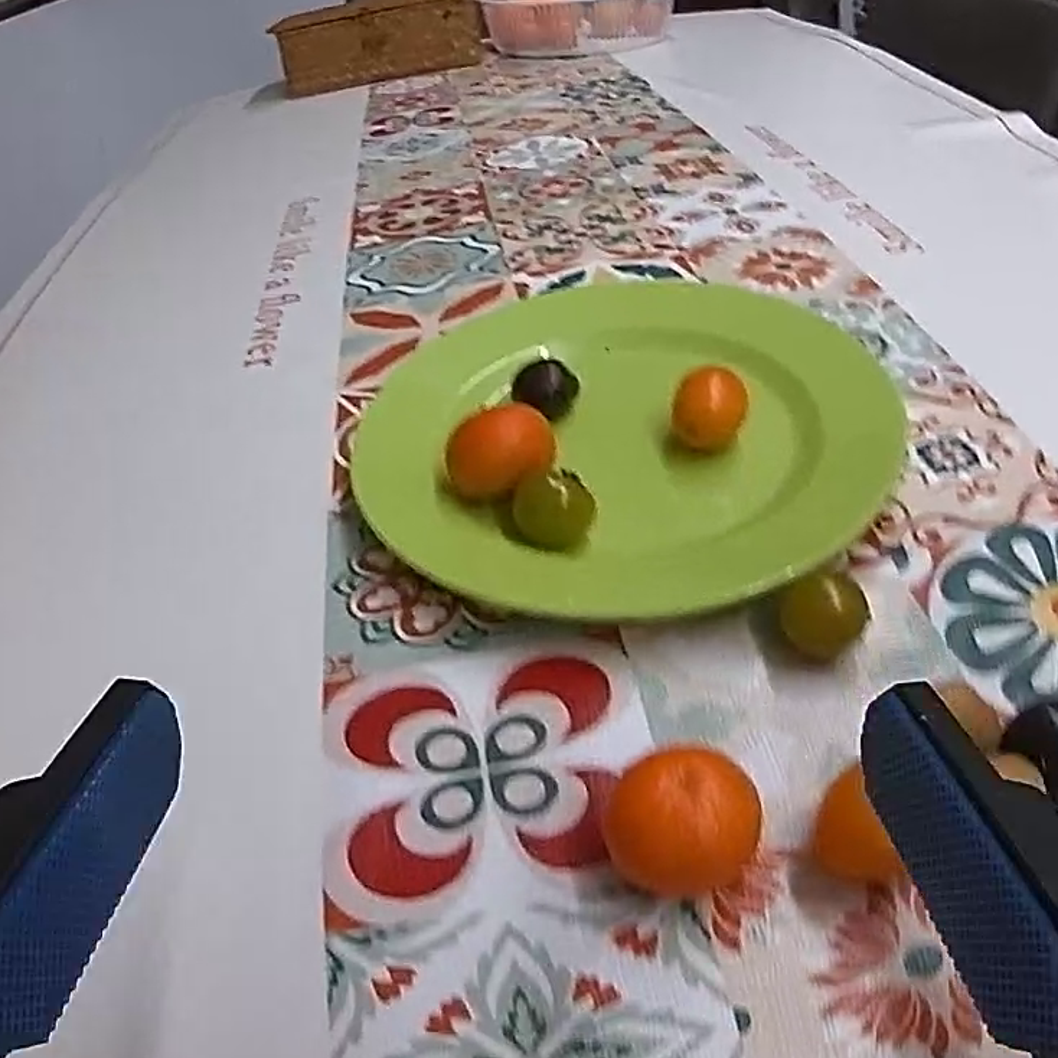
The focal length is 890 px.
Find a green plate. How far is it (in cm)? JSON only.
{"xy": [686, 534], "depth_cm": 31.1}
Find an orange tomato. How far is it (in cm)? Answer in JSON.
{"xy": [686, 813], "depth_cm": 19.5}
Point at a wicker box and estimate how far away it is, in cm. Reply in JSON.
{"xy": [414, 32], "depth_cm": 101.8}
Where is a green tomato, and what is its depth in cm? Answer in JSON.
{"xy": [822, 611], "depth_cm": 25.2}
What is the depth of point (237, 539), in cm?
35.2
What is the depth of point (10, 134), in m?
1.48
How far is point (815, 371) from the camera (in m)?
0.36
